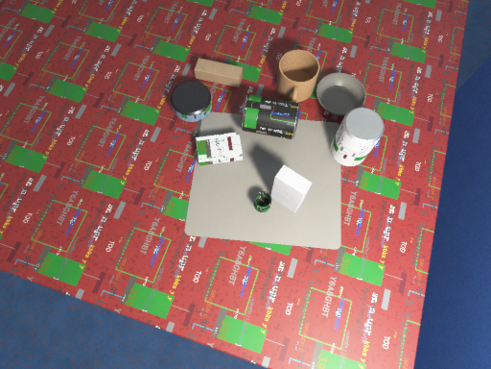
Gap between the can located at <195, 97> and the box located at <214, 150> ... 0.05 m
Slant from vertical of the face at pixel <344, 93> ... 89 degrees
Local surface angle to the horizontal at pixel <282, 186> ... 89 degrees
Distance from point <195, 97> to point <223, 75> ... 0.08 m
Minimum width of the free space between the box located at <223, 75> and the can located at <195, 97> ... 0.03 m
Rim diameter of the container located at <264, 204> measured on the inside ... 0.03 m
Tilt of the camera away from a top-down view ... 21 degrees
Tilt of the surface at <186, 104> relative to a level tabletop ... 0 degrees
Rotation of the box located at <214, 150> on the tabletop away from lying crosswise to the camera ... 9 degrees
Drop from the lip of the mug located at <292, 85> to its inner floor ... 0.06 m
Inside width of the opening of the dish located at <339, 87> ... 0.10 m
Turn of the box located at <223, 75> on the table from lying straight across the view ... 14 degrees
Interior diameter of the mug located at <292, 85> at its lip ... 0.08 m
